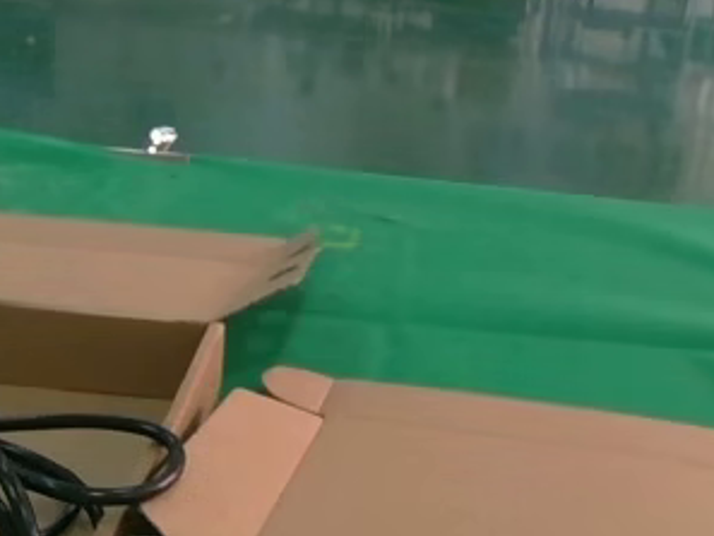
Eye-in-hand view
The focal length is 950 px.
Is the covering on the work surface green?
Yes, the work surface has a green covering.
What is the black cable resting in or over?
An open cardboard box
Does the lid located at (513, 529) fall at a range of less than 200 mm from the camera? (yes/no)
No
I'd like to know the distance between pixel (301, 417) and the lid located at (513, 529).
130 mm
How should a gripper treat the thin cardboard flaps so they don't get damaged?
Hold them gently and avoid bending or crushing them.
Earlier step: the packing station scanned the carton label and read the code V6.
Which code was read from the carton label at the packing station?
V6
